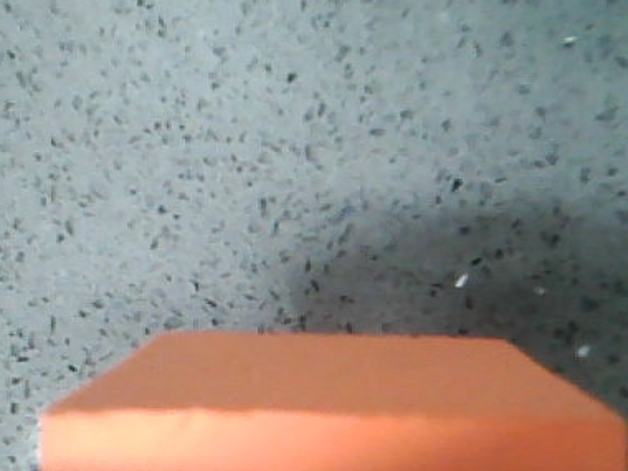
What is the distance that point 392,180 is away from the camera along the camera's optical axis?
0.566ft

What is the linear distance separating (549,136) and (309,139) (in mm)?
50

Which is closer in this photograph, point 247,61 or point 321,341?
point 321,341

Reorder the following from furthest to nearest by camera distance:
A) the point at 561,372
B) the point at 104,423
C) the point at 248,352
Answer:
the point at 561,372
the point at 248,352
the point at 104,423

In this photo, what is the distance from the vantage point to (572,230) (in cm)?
16.6

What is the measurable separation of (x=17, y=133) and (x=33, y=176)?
0.01 m

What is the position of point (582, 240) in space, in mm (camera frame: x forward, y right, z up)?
(166, 55, -1)

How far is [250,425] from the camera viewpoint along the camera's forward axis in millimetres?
82

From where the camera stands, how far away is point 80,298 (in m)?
0.18

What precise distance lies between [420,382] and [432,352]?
0.02m

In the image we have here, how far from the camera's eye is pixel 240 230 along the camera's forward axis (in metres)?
0.18

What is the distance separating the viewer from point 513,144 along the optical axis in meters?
0.17

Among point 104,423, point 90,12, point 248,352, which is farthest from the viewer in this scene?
point 90,12

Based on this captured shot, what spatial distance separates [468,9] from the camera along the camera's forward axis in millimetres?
172

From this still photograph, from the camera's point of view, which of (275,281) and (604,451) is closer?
(604,451)

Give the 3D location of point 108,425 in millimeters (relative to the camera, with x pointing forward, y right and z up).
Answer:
(81, -20, -19)

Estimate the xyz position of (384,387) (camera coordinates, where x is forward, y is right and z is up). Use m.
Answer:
(0.094, 0.008, -0.018)

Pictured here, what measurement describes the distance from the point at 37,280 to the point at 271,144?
61 millimetres

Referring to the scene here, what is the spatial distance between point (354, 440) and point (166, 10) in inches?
5.08

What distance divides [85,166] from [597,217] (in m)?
0.11

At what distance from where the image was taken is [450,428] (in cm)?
8.2

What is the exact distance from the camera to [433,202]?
17.1 centimetres

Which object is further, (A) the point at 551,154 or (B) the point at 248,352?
(A) the point at 551,154
